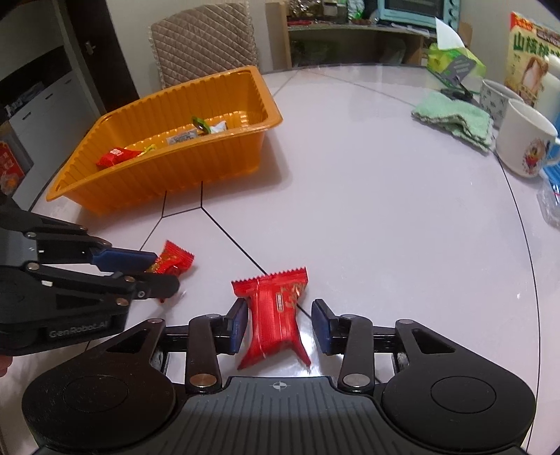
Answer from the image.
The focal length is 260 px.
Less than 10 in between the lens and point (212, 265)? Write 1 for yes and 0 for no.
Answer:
1
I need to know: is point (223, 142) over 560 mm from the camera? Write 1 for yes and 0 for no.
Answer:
0
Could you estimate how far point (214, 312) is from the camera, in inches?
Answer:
7.4 in
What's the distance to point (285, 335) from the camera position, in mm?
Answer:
128 mm
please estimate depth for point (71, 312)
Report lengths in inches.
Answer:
3.4 in
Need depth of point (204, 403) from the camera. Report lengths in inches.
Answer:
1.9 in
